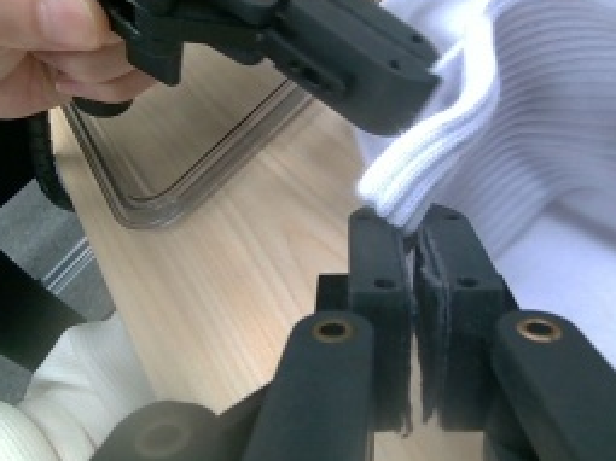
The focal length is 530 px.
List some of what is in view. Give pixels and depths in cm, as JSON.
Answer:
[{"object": "ribbed cuff", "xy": [573, 83], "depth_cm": 11.0}]

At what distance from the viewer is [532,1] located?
9.1 centimetres

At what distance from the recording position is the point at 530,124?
0.120 metres

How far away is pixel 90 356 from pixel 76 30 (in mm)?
227

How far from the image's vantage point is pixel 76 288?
4.270 feet

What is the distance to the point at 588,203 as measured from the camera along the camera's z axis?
138 mm

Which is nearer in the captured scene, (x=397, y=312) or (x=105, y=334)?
(x=397, y=312)

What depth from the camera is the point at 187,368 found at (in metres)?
0.185

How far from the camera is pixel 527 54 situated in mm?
103

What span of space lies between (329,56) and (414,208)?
5.3 centimetres

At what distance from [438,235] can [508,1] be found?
1.82 inches

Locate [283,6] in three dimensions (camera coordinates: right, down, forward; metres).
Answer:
(-0.006, -0.060, 0.139)

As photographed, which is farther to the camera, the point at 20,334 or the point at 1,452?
the point at 20,334

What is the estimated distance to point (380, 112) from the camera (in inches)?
5.20

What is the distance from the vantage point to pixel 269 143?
0.720ft

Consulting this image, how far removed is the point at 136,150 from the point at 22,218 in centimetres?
147.9

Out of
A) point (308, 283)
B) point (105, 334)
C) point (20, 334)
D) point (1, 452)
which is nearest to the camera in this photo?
point (308, 283)

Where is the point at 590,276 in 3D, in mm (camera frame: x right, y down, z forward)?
(75, 12, 132)
